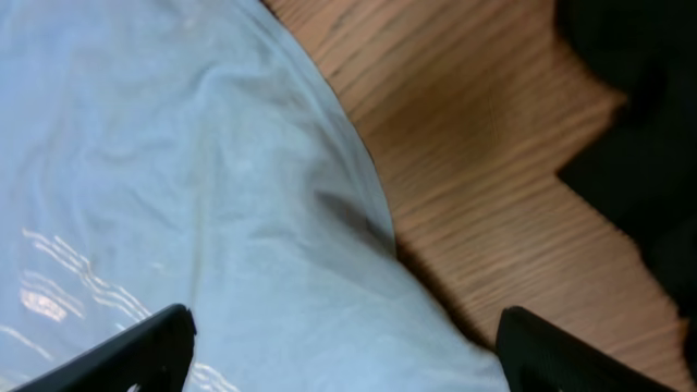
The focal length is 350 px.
### I'm aiming for the black cloth near x=630, y=36: left or right from here?
right

### How far to go forward till I'm level with the black cloth near x=630, y=36, in centimetres? No need to be exact.
about 12 cm

### Looking at this wrist-camera photo, should the end effector go up or down to be pointed right at the black cloth near x=630, y=36?
up

